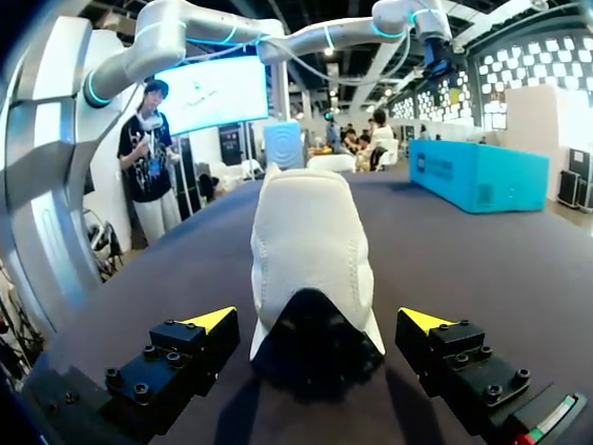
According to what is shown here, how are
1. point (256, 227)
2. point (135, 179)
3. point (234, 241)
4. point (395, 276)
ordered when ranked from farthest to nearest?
point (135, 179)
point (234, 241)
point (395, 276)
point (256, 227)

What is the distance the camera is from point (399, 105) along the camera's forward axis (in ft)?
20.86

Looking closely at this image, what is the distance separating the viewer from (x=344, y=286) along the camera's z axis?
0.09 metres

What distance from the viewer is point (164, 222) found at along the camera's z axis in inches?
60.33

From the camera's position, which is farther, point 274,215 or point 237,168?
point 237,168

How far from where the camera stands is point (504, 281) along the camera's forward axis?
153 millimetres

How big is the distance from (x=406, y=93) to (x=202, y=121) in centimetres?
707.1

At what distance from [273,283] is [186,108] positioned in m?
2.03

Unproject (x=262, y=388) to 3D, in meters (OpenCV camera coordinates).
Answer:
(-0.025, 0.107, 0.113)

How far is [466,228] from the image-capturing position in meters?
0.28

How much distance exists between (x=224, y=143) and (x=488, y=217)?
463.6cm

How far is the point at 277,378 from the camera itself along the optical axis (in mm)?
121

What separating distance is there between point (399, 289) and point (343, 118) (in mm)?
7639

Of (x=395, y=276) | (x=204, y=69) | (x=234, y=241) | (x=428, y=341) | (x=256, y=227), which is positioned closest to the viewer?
(x=428, y=341)

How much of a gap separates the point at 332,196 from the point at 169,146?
1.79m

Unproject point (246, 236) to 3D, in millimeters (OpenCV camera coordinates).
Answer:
(-84, 22, 365)

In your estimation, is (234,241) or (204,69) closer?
(234,241)

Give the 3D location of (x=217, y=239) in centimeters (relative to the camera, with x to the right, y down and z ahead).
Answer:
(-13.8, 2.8, 36.5)

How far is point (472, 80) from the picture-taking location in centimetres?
377.9

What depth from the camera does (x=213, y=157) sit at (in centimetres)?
394.7

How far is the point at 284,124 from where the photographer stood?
3.02 m

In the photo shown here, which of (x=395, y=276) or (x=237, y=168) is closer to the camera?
(x=395, y=276)

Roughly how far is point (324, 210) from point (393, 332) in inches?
4.83
